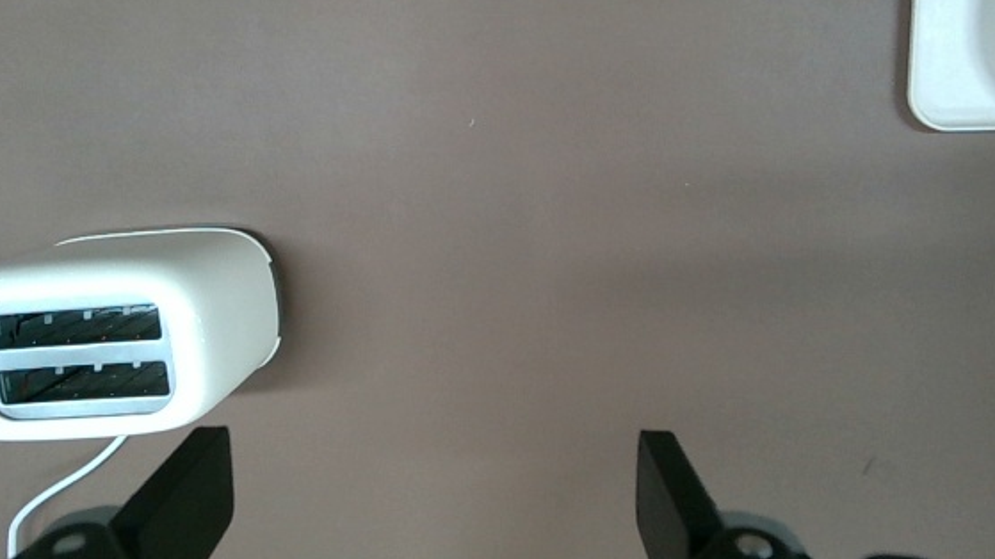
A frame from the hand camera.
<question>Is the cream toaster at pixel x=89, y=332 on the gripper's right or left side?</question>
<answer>left</answer>
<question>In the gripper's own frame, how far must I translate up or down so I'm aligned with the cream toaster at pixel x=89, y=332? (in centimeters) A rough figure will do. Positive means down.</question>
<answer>6</answer>
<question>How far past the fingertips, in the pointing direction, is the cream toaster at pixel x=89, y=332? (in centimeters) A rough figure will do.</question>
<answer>34</answer>
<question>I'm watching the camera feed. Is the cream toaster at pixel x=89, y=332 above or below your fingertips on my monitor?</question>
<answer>above</answer>
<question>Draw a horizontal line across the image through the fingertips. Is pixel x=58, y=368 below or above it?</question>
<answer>above</answer>
